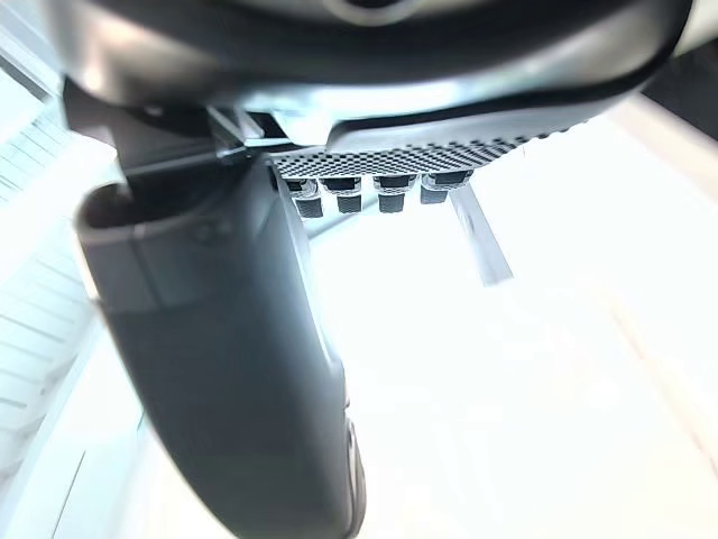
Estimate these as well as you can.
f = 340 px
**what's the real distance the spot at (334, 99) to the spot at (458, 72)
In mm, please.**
roughly 17 millimeters

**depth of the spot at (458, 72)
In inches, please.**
It's roughly 1.8 inches from the lens.

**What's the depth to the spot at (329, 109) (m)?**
The camera is 0.051 meters from the spot at (329, 109).

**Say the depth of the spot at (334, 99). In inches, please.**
1.9 inches or so.

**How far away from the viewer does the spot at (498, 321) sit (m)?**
0.925 meters, roughly.

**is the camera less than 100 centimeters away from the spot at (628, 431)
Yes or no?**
yes

